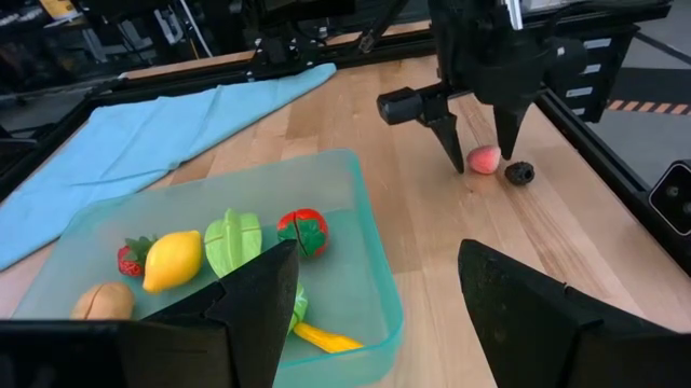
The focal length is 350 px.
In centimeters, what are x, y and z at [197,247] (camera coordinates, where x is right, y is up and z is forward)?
(-13.0, -4.3, 30.0)

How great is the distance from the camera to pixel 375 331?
253 mm

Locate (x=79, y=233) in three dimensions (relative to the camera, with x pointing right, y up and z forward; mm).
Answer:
(-230, -30, 295)

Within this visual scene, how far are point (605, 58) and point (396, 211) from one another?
0.54 metres

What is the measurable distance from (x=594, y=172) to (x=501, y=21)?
18.1cm

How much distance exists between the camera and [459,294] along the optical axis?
0.27m

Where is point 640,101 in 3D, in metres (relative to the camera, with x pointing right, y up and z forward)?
(1.567, 0.517, 1.855)

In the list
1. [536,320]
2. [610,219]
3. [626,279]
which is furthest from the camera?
[610,219]

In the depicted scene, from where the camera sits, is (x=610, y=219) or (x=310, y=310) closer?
(x=310, y=310)

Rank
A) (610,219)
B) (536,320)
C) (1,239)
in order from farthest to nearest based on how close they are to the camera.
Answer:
1. (1,239)
2. (610,219)
3. (536,320)

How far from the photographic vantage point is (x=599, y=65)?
60.6 cm

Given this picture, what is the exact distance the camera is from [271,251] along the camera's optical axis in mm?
96

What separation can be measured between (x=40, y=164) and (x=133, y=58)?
8.549 ft

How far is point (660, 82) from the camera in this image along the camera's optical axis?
1.98 meters

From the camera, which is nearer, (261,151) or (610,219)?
(610,219)

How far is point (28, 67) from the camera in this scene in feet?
10.31

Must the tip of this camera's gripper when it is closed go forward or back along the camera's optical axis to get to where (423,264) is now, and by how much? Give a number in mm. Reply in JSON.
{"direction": "forward", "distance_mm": 181}

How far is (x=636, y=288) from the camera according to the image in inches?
9.74

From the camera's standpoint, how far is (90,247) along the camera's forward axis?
0.30m

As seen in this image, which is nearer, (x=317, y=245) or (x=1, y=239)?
(x=317, y=245)

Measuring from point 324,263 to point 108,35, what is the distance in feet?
9.96

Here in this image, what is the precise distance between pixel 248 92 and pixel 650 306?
565 millimetres

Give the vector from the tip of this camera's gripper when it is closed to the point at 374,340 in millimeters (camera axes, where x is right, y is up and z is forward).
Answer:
(8, -82, 139)

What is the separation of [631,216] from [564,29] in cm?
42.4

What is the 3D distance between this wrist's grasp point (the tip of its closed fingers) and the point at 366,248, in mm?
204

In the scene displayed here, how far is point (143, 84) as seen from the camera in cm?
67.3

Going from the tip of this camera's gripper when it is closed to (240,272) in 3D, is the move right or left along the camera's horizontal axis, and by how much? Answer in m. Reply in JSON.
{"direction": "left", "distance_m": 0.035}
